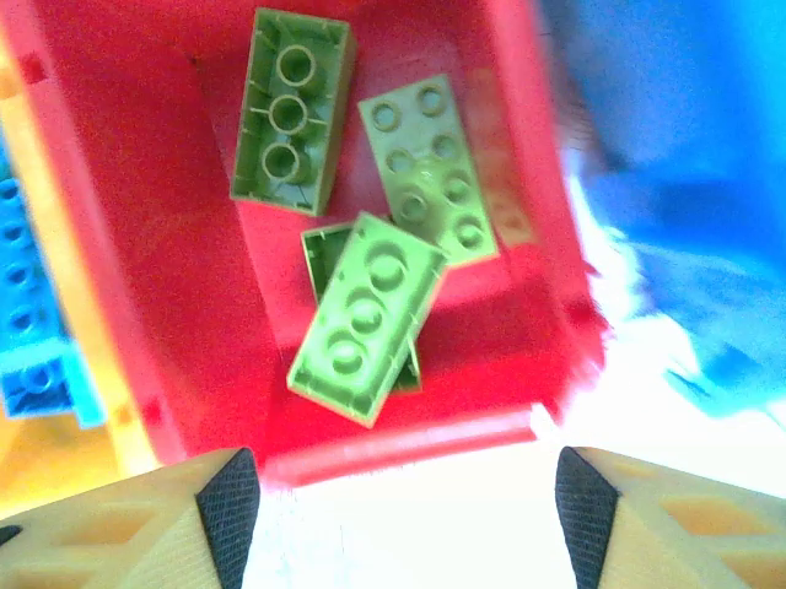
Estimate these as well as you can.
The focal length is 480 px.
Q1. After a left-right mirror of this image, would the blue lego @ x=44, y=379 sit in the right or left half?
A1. right

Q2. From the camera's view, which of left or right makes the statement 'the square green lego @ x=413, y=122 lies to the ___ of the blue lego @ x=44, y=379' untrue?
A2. left

